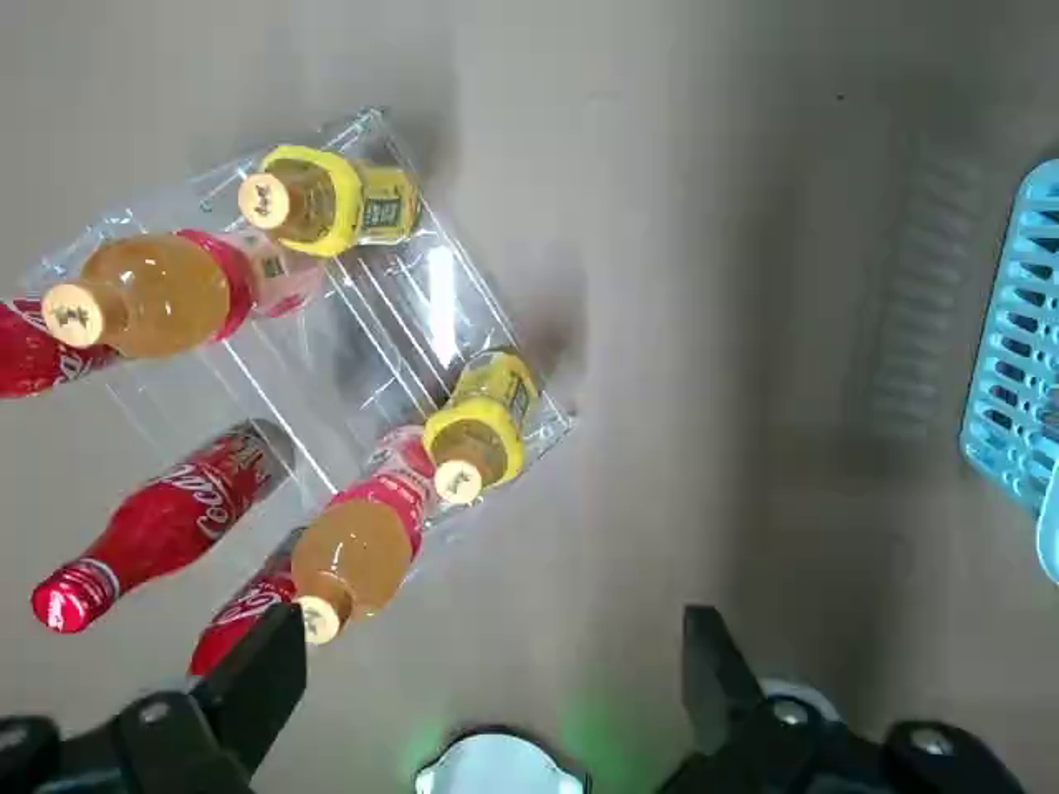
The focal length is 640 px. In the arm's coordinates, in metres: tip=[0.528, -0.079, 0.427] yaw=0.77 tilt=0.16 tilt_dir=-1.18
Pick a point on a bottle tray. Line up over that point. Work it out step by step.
Bottle tray: at (422, 298)
Where the gripper would land: (560, 329)
Error right in the image: about -0.122 m
Error up in the image: about 0.028 m
Image right, in the arm's axes = (cos(yaw), sin(yaw)) = (cos(0.77), sin(0.77)) = (0.718, 0.696)
Image up, in the arm's axes = (-sin(yaw), cos(yaw)) = (-0.696, 0.718)
Move = error right * image right + error up * image up = -0.122 * (0.718, 0.696) + 0.028 * (-0.696, 0.718) = (-0.107, -0.065) m
New position = tip + move = (0.528, -0.079) + (-0.107, -0.065) = (0.421, -0.144) m
Length of the move = sqrt((-0.107)^2 + (-0.065)^2) = 0.125 m
Lined up before moving (within 0.02 m)? 0.125 >= 0.02, so no
